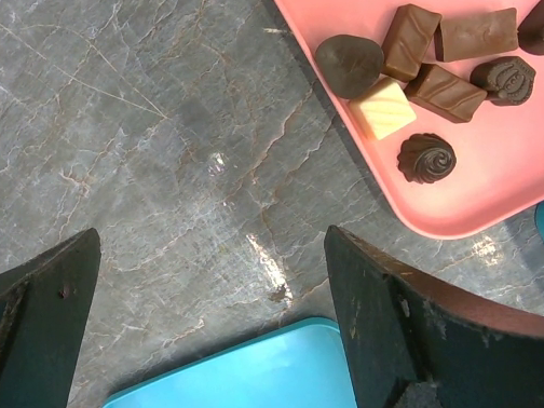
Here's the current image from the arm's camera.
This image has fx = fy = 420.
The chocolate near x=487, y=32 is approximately 21 millimetres in width.
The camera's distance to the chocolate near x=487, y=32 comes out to 208 millimetres.
